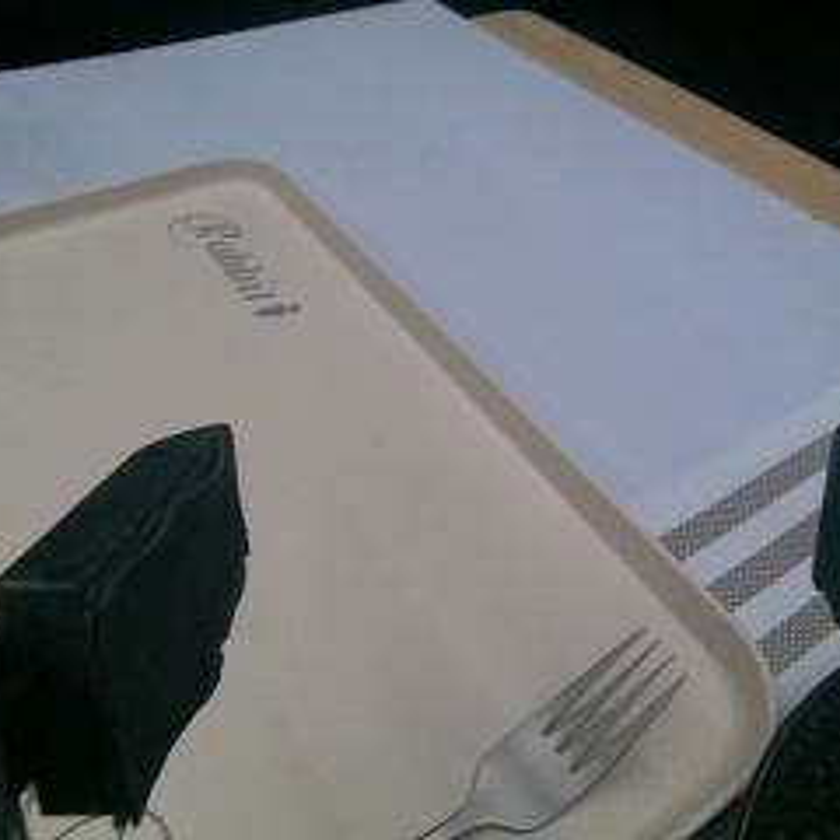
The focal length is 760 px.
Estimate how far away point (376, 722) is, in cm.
21.2
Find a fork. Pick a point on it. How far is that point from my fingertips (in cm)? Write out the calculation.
Where the fingertips would meet: pixel (520, 464), depth ≈ 11.2 cm
Fork: pixel (558, 754), depth ≈ 20.8 cm
Forward = object depth − fingertip depth = 20.8 − 11.2 = 9.6 cm
Right of the fingertips ≈ 1.8 cm
Down from the fingertips ≈ 8.5 cm
Distance = √(forward² + right² + down²) = √(9.6² + 1.8² + 8.5²) = 12.9 cm
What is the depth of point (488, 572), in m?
0.246
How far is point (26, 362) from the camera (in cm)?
30.7
